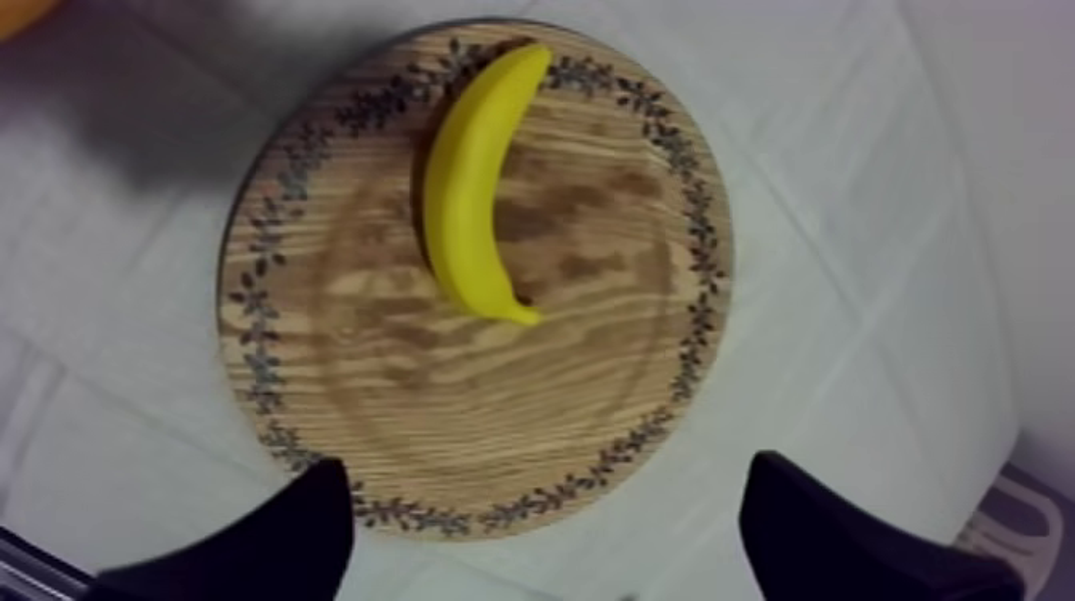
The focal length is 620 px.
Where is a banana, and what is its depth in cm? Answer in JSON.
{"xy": [472, 143], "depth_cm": 28.3}
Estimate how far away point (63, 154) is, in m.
0.229
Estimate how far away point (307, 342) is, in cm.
30.8
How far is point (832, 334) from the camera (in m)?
0.483
